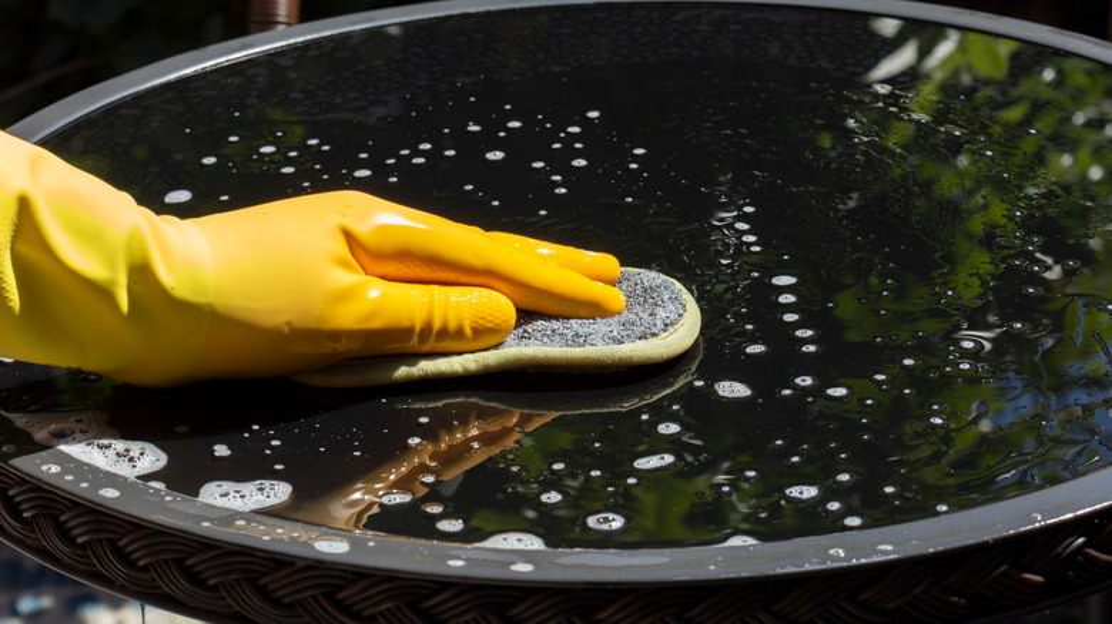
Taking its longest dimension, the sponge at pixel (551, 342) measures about 0.14 metres.
